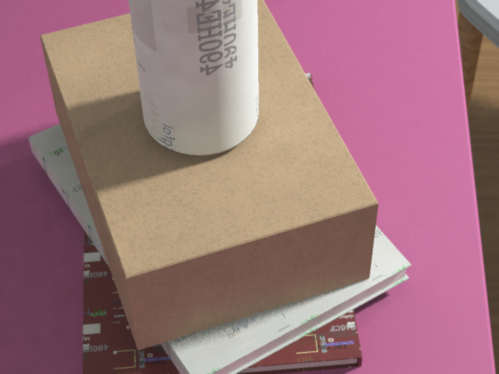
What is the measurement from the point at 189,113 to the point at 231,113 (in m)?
0.023

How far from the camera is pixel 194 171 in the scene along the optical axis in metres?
0.610

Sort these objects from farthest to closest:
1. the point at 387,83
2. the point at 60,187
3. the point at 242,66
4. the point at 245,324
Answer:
the point at 387,83 → the point at 60,187 → the point at 245,324 → the point at 242,66

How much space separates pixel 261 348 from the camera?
62.6 centimetres

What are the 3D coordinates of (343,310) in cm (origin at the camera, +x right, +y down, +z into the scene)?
(5.6, 7.3, 65.0)

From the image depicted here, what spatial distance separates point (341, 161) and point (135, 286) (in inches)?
5.32

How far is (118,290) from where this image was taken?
2.073ft

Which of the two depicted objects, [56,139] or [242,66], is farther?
[56,139]

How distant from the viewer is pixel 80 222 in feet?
2.273

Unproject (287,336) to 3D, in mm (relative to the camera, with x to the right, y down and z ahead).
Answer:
(22, 86, 633)

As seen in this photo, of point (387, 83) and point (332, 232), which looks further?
point (387, 83)

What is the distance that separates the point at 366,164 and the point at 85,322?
0.219 m

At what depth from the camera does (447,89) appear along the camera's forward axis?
2.570 feet

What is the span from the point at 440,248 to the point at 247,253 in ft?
0.531

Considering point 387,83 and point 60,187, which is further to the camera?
point 387,83

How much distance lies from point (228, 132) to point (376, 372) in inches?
6.52

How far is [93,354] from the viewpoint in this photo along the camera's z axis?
2.082 feet

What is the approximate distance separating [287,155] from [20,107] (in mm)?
247

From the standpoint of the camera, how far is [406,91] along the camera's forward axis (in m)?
0.782

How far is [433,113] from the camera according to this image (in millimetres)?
768

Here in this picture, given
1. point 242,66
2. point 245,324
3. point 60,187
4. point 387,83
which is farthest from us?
point 387,83

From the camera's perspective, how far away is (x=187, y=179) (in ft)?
1.988

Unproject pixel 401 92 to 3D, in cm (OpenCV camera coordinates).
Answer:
(10.8, -6.7, 78.2)
